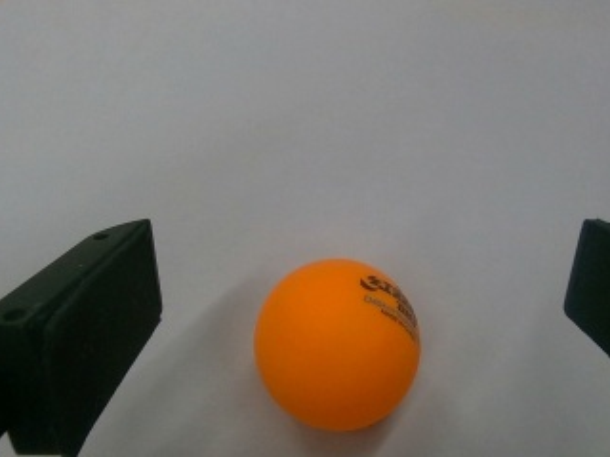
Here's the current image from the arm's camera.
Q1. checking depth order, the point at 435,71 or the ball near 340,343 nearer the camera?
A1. the ball near 340,343

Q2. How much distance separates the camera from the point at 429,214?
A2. 152 mm

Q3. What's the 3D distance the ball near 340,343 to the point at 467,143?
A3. 122 mm

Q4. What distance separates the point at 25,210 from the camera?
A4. 141 mm

